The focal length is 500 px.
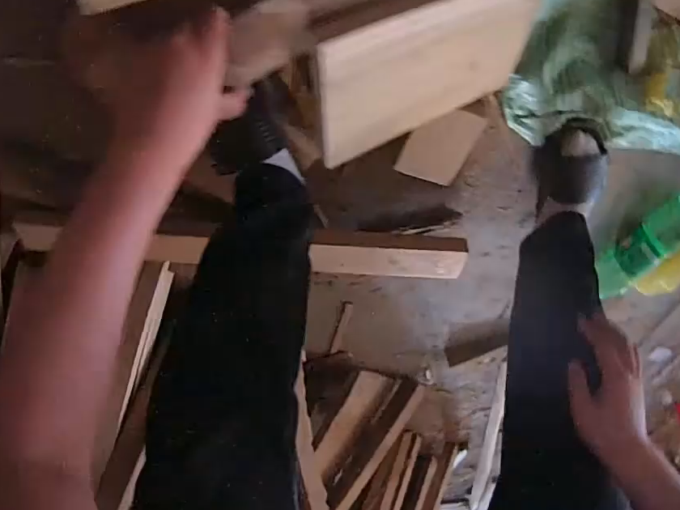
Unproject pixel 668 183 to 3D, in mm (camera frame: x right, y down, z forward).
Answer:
(656, -134, 837)

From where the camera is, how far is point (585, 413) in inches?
17.61

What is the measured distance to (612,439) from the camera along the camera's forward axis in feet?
1.36

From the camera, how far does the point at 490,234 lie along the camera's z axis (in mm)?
884

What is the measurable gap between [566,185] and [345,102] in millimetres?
454

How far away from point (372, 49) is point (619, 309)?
1.06 m

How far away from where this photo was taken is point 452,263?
82.8cm

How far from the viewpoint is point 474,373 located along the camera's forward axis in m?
1.33

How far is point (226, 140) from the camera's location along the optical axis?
638 mm

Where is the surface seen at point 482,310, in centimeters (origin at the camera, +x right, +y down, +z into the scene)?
(32.2, 13.0, 110.4)

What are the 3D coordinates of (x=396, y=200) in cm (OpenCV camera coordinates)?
(9.0, -8.8, 80.1)

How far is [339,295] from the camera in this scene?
101.7cm

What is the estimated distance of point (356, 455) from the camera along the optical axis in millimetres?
1226

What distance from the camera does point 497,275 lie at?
1004 millimetres

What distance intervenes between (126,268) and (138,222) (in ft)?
0.11
